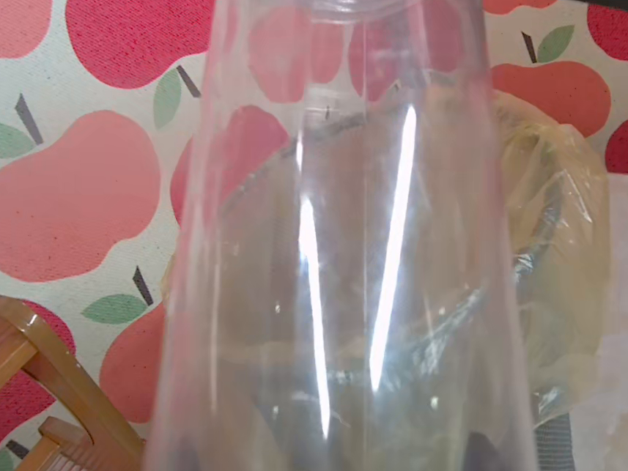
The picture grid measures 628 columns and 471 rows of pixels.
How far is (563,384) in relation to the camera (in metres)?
0.231

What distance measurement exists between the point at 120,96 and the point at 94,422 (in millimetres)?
333

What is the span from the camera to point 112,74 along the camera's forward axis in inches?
20.28

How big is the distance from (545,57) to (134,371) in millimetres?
651

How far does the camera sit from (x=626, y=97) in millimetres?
620

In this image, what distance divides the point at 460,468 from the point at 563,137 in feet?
0.746

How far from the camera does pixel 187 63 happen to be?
56.8 centimetres

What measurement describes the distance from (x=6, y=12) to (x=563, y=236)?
49.7 centimetres

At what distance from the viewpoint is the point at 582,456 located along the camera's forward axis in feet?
1.327

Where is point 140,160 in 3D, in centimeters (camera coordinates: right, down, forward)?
(-19.2, -8.0, 54.8)

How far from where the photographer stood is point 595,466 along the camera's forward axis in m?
0.396

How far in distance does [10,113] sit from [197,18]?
0.737 feet

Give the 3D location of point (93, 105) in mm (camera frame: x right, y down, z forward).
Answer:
(-229, -128, 508)

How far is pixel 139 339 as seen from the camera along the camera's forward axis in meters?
0.577

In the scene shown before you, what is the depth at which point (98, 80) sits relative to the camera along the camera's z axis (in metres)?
0.507

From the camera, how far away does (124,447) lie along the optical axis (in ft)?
1.036

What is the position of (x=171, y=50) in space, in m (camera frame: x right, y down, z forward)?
(-0.163, -0.201, 0.553)
